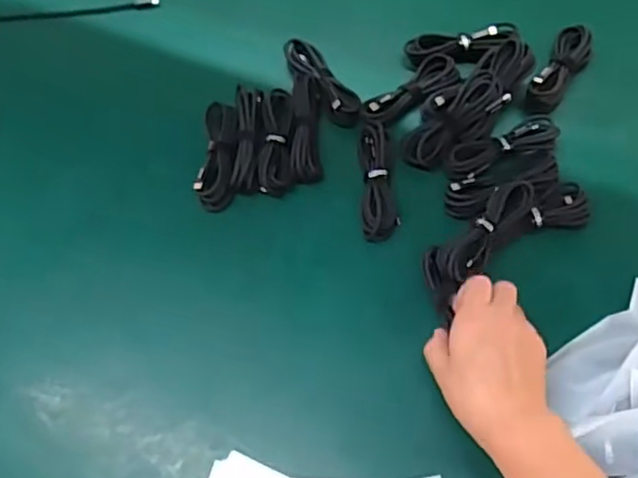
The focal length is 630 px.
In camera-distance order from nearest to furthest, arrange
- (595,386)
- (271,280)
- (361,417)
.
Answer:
1. (595,386)
2. (361,417)
3. (271,280)

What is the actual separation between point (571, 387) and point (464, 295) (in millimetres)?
111

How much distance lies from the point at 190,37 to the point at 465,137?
0.343 metres

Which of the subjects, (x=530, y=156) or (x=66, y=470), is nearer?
(x=66, y=470)

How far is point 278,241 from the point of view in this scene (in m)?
0.594

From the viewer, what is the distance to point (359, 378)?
541mm

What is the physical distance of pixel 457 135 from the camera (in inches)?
23.12

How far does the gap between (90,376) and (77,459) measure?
0.071m

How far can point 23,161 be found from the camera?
0.670 meters

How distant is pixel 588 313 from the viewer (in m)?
0.537

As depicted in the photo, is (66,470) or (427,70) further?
(427,70)

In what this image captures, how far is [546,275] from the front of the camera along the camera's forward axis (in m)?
0.560

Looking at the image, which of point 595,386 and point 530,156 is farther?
point 530,156

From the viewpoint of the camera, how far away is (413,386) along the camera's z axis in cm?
53.0

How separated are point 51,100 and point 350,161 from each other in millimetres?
331

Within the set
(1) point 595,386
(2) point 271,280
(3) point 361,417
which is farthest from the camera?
(2) point 271,280

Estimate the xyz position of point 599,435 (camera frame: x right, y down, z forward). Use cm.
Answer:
(19.5, 13.7, 43.0)

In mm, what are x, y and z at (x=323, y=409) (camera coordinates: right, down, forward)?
(4, 144, 531)

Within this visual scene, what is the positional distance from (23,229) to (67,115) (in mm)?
132

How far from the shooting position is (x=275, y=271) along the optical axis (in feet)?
1.917

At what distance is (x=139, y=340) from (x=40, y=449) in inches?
4.51

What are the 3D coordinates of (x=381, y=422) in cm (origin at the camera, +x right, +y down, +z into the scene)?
(5.2, 15.3, 52.4)

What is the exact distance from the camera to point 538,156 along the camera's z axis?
0.578 metres
